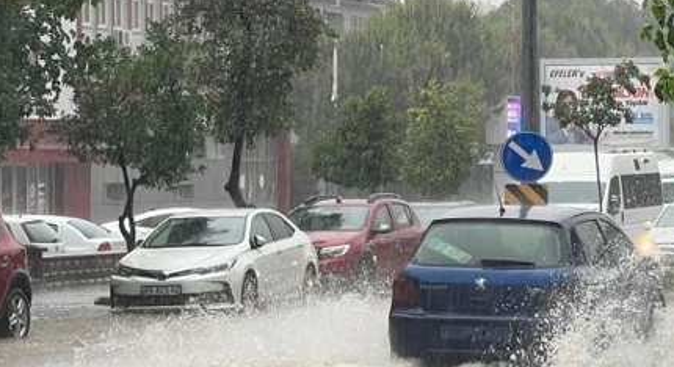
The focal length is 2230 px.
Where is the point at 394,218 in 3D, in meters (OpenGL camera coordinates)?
(0.92, -0.57, -36.01)

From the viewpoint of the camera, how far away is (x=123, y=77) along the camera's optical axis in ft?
133

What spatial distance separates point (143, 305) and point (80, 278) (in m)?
14.5

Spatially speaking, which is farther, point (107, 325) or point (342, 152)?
point (342, 152)

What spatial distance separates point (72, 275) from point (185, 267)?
14425 mm

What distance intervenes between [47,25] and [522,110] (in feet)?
43.7

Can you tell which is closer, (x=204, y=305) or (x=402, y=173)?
(x=204, y=305)

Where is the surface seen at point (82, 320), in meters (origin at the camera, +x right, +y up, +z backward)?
(-3.36, -1.81, -29.35)

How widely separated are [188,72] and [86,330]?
15.9m

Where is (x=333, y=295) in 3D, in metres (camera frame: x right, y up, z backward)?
(-0.06, -1.60, -31.70)

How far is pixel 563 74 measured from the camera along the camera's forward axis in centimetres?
6807

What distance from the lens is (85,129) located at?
41351 millimetres

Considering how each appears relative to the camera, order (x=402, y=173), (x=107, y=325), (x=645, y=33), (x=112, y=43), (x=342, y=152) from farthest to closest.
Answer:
1. (x=402, y=173)
2. (x=342, y=152)
3. (x=112, y=43)
4. (x=107, y=325)
5. (x=645, y=33)

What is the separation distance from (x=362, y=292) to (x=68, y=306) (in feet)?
14.9

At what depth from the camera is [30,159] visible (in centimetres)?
7111

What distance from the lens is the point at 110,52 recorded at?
40223 mm

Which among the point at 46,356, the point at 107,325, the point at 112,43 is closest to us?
the point at 46,356

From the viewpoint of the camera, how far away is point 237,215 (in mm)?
30188

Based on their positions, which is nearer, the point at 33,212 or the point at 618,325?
the point at 618,325

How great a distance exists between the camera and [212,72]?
145 feet

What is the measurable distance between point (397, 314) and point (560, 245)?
1484 mm

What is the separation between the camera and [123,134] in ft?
134

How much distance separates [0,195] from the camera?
7034cm
